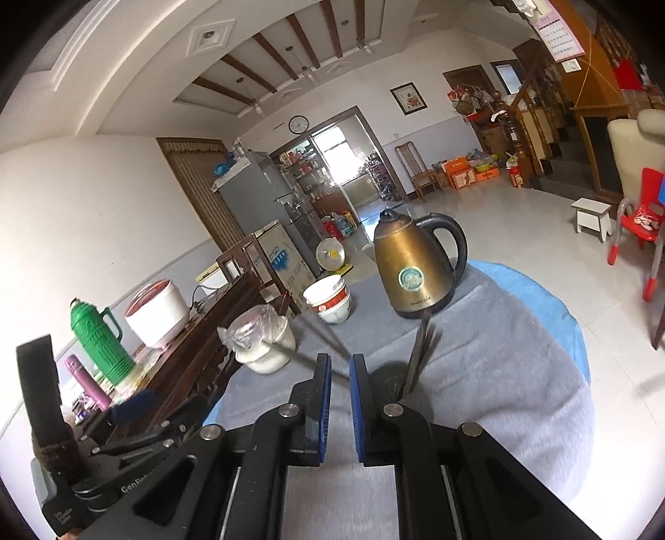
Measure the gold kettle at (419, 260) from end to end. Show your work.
Real span ~ 21.7 cm
Edges: (414, 318), (423, 217)
Apparent span = sqrt((423 - 414)**2 + (318 - 217)**2) = 101 px
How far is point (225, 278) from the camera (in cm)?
181.6
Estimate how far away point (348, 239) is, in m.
4.12
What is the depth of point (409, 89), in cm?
334.2
